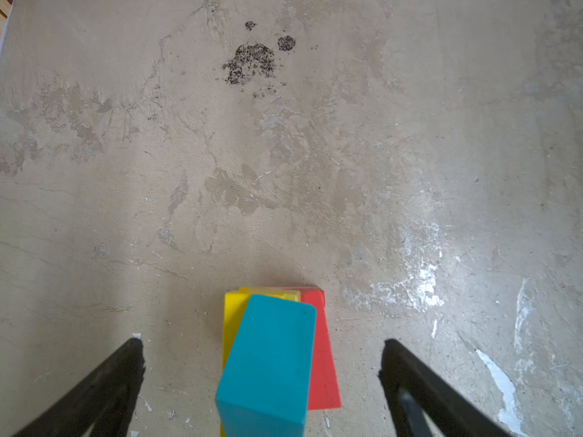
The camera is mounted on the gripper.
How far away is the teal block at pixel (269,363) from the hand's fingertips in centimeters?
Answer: 0.6cm
